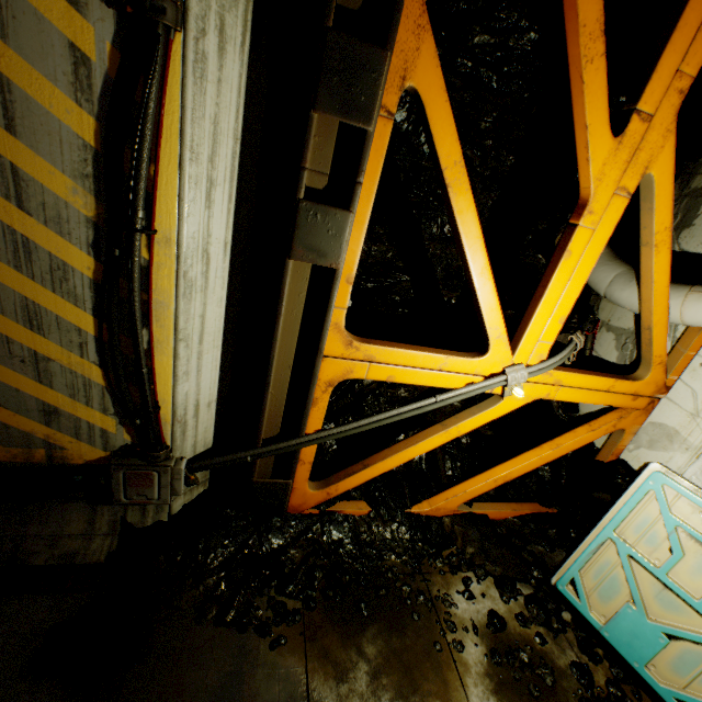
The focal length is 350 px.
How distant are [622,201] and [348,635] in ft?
16.2

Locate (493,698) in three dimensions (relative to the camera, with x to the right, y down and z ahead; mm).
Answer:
(1352, 3305, 3342)

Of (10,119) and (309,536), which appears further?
(309,536)

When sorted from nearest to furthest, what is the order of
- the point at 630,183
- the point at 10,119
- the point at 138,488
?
the point at 10,119 → the point at 630,183 → the point at 138,488

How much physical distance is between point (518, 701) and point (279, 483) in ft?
10.2

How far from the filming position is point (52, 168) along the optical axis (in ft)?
7.69

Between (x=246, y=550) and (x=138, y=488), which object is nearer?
(x=138, y=488)

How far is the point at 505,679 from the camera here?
3.50m

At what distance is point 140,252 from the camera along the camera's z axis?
2.64 meters

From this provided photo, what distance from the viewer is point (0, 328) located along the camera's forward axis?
274 cm

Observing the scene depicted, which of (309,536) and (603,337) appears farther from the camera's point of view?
(603,337)

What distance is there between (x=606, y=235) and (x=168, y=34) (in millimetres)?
3863

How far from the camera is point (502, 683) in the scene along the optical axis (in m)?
3.46

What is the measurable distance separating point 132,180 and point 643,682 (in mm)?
6766

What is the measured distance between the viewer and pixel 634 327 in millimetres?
5160

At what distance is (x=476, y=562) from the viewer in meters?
4.53

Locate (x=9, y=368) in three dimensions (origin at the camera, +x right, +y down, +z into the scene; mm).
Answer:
(-2816, 140, 2893)

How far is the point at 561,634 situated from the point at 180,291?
547 centimetres

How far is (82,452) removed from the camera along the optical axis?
11.1 feet

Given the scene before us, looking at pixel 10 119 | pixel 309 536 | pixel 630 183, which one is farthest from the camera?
pixel 309 536

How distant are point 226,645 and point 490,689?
101 inches

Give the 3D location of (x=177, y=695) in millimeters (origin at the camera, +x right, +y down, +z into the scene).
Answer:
(-1410, 2799, 2848)

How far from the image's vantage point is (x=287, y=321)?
131 inches
